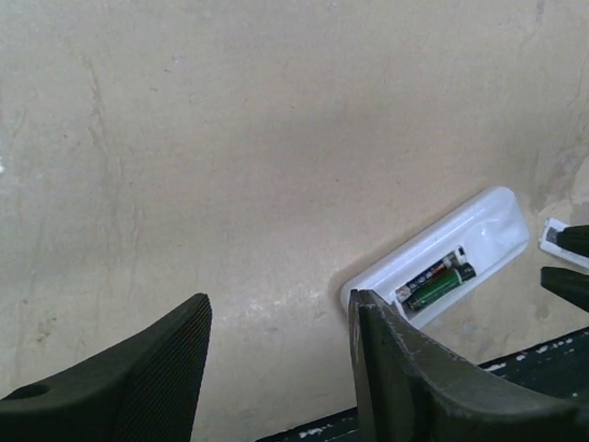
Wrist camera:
Depth of the point at <194, 208> from the viewer? Tell me briefly. It's about 24.3 cm away.
Tell me how far into the scene the point at <123, 296> sits, measured from the camera. Tell me briefly. It's roughly 23.6 cm from the lens.
Depth of the point at <186, 188> from the viewer? Tell me briefly. I'd say 24.1 cm.
The point at <158, 397> vs the point at <199, 143>: is the first one farther from the camera? no
